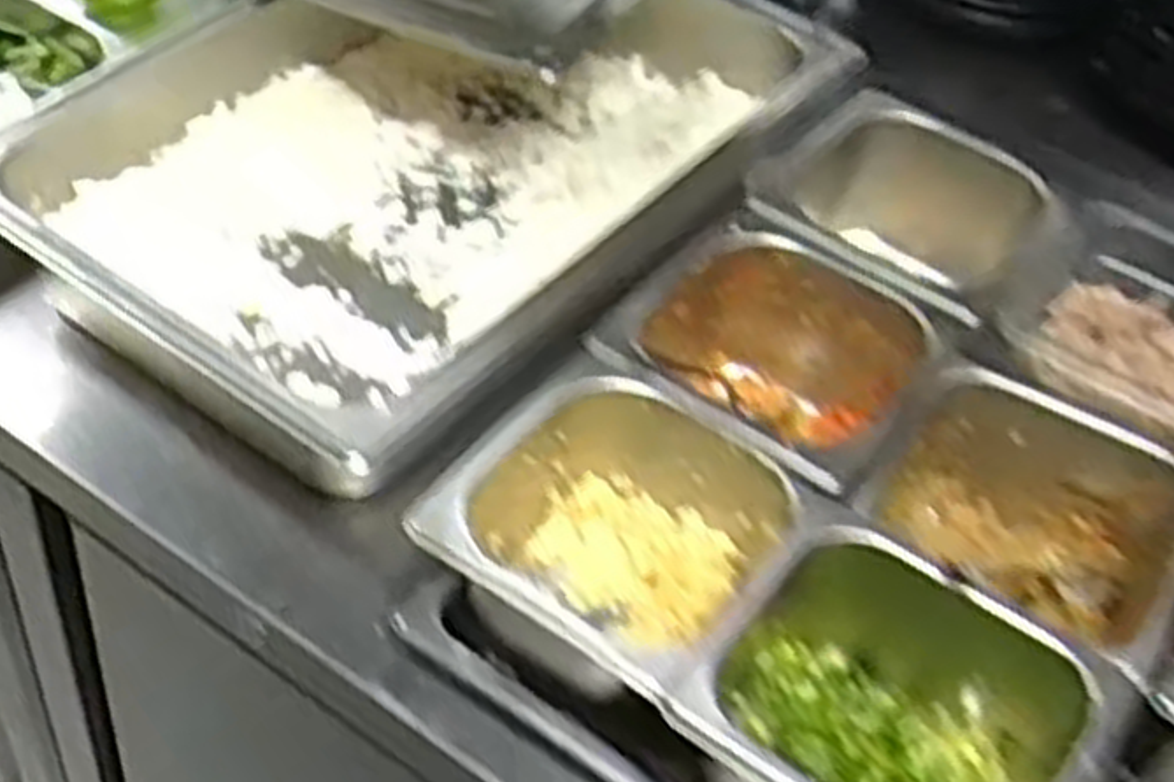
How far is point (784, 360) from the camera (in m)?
0.742
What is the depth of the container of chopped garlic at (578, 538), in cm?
70.7
